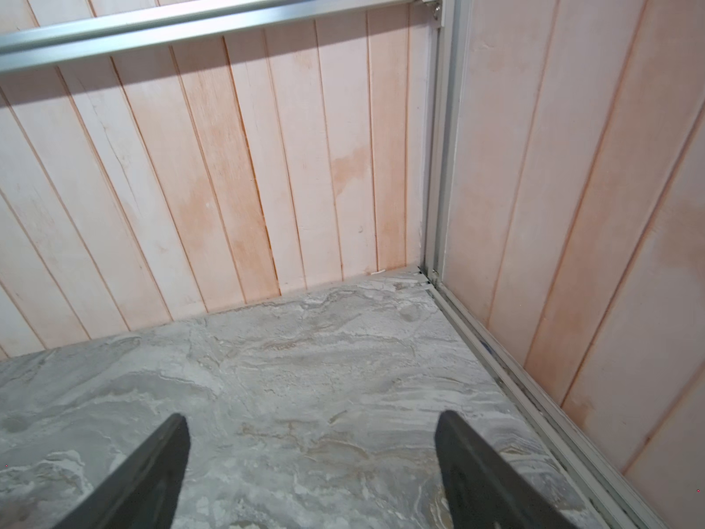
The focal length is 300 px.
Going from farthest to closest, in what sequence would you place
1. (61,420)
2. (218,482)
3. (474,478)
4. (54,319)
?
(54,319)
(61,420)
(218,482)
(474,478)

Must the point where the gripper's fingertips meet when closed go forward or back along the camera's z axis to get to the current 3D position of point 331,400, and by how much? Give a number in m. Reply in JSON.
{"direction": "forward", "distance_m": 0.247}

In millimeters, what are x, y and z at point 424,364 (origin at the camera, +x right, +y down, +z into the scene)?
(83, 113, 376)

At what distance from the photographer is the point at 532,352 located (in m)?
0.406

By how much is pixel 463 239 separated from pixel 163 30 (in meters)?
0.473

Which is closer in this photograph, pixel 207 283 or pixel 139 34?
pixel 139 34

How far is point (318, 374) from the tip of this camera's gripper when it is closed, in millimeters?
289

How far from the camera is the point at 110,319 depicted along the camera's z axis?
0.461 metres

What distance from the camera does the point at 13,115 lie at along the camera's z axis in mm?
313

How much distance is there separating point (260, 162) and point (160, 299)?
0.284m

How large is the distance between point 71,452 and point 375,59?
595mm

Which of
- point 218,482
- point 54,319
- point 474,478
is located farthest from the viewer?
point 54,319

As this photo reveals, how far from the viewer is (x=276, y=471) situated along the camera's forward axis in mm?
282

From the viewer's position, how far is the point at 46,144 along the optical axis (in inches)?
13.22

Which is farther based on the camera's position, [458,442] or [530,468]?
[530,468]

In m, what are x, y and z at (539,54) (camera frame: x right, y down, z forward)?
(0.179, -0.193, 0.316)

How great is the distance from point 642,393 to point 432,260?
0.296m

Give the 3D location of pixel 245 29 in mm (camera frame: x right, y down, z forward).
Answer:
(-123, -252, 319)

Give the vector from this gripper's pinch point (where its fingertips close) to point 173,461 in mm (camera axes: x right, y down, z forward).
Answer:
(-32, 1, -21)

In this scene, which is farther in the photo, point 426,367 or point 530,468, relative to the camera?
point 426,367

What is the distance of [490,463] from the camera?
0.255 feet

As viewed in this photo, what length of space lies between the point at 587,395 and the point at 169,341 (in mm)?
529

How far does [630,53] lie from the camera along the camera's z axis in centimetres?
25.4

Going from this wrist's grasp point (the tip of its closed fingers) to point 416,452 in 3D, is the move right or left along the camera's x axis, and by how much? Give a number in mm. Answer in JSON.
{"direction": "right", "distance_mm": 74}

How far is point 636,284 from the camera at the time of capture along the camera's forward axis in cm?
28.4

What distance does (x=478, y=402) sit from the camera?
33.4 centimetres

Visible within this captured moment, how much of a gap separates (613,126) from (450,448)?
0.981ft
